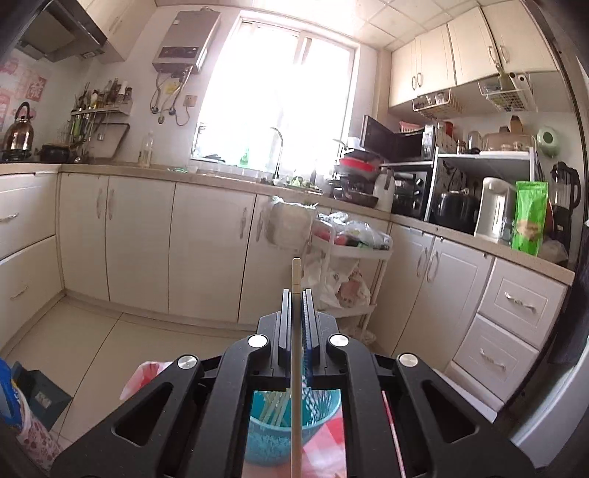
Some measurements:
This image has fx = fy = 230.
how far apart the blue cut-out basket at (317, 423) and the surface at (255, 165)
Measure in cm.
156 cm
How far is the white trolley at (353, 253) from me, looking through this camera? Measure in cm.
87 cm
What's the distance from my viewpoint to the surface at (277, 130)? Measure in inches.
51 in
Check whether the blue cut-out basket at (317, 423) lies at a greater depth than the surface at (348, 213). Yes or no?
No
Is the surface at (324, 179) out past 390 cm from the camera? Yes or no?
No
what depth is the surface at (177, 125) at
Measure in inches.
49 in
